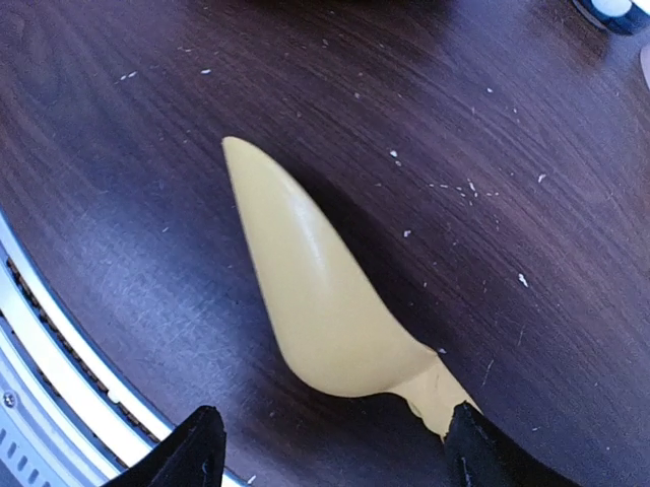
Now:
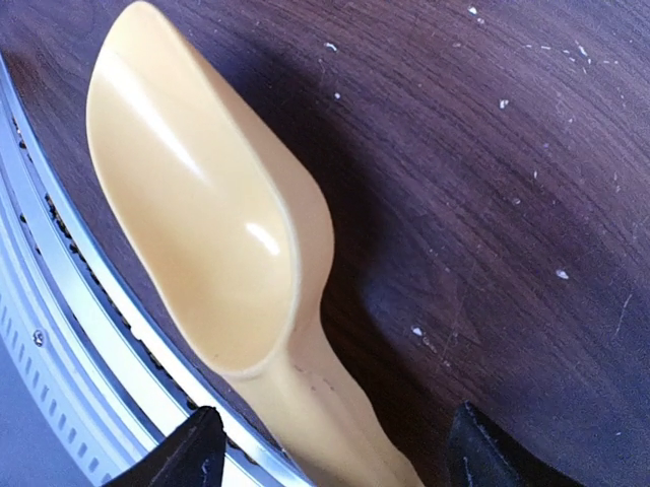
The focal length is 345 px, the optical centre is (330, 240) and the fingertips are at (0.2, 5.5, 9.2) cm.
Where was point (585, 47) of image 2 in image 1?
[474, 183]
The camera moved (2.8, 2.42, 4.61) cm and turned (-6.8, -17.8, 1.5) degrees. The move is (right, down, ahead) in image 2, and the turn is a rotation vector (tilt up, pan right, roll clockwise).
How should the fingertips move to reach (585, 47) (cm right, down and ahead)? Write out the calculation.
Match in image 1: (474, 183)
Lens distortion: too large to triangulate
Estimated depth ≈ 9.9 cm
Right of the camera ≈ 10.5 cm
Down from the camera ≈ -8.0 cm
Offset = (right, down, depth) - fingertips = (10.5, -8.0, 9.9) - (0.2, 5.5, 9.2) = (10.3, -13.5, 0.7) cm
Would the fingertips close on that exact spot? no
